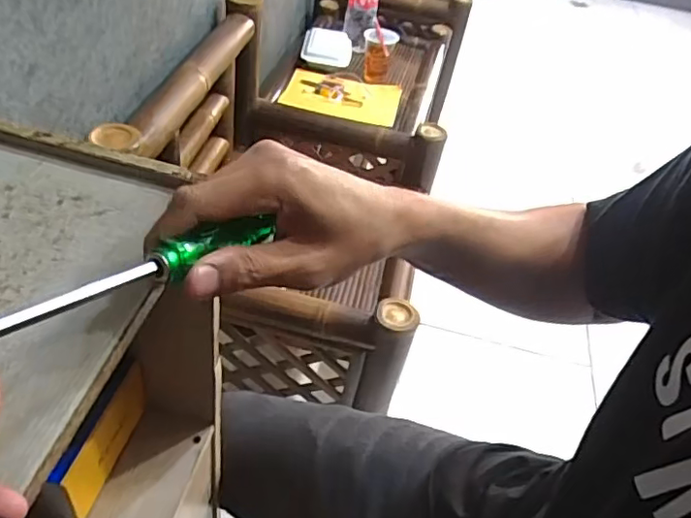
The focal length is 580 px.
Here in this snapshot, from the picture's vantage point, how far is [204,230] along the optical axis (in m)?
0.283

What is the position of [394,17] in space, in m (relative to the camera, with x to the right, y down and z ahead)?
(0.154, -0.753, 1.816)

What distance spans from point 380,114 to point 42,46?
94.8 centimetres

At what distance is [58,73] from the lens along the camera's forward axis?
71.1cm

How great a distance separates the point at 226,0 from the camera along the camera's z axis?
1104 millimetres

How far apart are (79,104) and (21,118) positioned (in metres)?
0.099

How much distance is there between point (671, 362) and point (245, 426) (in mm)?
471

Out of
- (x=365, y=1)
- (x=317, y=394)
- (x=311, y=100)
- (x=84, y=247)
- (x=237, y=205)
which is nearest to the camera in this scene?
(x=237, y=205)

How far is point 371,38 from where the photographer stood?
1.543 metres

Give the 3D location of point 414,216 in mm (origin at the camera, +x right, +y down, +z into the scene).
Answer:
(40, -25, 343)

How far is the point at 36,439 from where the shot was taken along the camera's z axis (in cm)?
23.8

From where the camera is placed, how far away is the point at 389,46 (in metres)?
1.521

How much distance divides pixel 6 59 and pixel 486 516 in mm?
662

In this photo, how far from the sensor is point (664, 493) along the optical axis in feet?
0.908

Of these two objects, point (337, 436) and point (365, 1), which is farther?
point (365, 1)

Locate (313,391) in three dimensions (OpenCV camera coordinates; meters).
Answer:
(-0.057, 0.235, 1.041)

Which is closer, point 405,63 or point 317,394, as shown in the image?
point 317,394

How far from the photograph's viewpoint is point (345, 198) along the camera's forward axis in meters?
0.305

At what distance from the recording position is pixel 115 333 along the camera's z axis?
278mm

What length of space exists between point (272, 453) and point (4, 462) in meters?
0.435

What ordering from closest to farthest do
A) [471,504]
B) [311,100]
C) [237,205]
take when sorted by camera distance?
[237,205] → [471,504] → [311,100]

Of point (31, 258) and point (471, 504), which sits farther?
point (471, 504)

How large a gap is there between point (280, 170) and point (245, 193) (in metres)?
0.021
